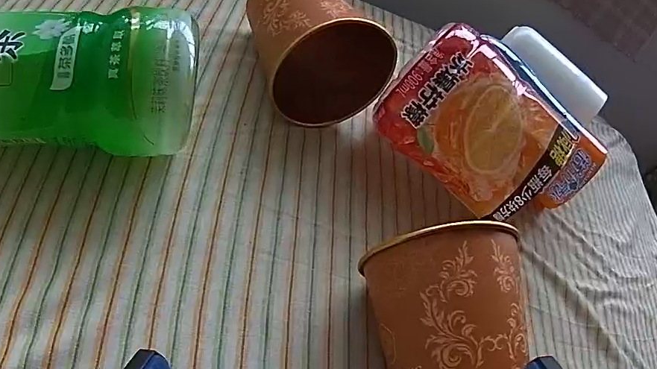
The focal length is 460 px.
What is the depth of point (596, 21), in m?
0.473
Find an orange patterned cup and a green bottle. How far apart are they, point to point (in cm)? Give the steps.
Orange patterned cup: pixel (444, 287), depth ≈ 16.3 cm
Green bottle: pixel (108, 82), depth ≈ 14.7 cm
Difference across the image ≈ 14.4 cm
Depth difference = 16.3 - 14.7 = 1.6 cm
Total distance = √(difference across the image² + depth difference²) = √(14.4² + 1.6²) = 14.5 cm
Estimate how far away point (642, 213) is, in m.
0.405
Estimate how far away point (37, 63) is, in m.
0.135
